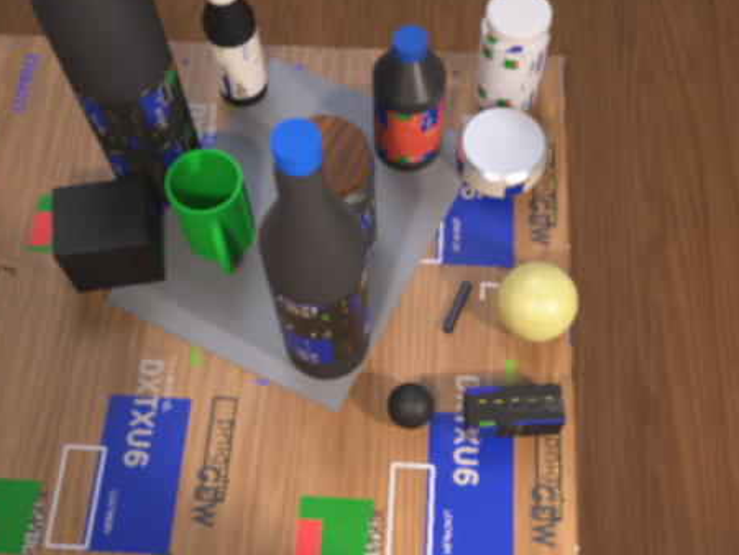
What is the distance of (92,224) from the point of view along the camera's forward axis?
78.3 cm

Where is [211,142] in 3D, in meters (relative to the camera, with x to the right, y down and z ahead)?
(-0.158, -0.135, 0.912)

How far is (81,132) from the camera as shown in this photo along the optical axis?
92.1 cm

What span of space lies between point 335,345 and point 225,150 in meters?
0.28

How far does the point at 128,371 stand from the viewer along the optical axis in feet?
2.62

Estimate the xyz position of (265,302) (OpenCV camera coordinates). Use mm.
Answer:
(-95, 24, 825)

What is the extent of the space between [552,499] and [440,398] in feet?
0.42

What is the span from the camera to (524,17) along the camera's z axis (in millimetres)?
826

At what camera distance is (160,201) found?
87.0 centimetres

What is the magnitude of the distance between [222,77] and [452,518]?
1.558 feet

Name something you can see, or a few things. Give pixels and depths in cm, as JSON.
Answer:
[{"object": "bottle", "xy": [109, 41], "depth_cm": 68.2}, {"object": "mug", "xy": [207, 191], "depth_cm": 85.3}, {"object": "box", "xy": [513, 411], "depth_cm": 73.5}]

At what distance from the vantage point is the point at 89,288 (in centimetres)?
82.7

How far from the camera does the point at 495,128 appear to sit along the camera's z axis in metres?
0.87

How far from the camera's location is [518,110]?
87.7 centimetres
